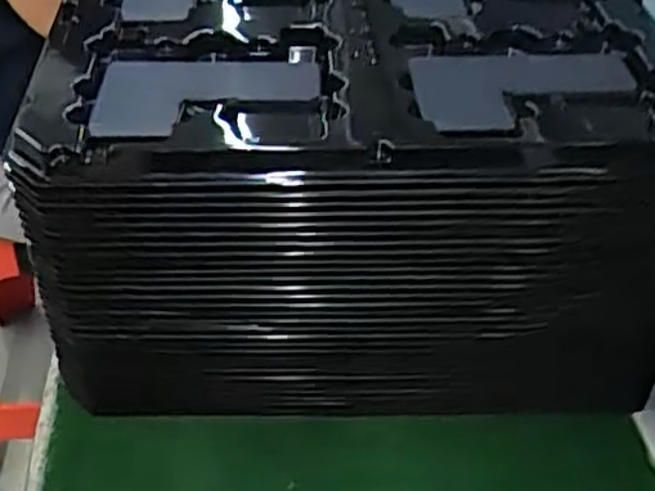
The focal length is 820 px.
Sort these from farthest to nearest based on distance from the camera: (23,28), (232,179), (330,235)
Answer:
(23,28) > (330,235) > (232,179)

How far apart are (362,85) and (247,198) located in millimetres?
74

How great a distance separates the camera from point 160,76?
367 millimetres

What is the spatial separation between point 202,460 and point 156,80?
0.598ft

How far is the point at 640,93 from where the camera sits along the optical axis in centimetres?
36.0

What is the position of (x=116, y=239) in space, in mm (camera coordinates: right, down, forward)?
(-87, -2, 331)

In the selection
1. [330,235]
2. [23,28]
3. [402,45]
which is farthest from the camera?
[23,28]

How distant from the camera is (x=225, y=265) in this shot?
35.1 centimetres

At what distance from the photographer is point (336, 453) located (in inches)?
15.80

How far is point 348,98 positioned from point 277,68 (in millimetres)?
46

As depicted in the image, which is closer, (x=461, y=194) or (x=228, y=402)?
(x=461, y=194)

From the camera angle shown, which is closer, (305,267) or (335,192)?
(335,192)

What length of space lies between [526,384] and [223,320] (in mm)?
154

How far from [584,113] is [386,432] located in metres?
0.179

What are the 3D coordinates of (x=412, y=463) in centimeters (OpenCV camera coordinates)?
(4.1, 10.6, 40.0)

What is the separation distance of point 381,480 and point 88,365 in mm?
151

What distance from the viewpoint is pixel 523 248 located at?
1.167 feet

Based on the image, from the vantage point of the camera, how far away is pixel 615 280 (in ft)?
1.203

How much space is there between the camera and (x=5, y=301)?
1419 millimetres

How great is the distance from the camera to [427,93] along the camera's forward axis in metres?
0.350

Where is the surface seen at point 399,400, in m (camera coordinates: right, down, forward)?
(0.036, 0.078, 0.416)

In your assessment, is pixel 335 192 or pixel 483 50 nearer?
pixel 335 192

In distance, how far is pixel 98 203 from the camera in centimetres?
31.7
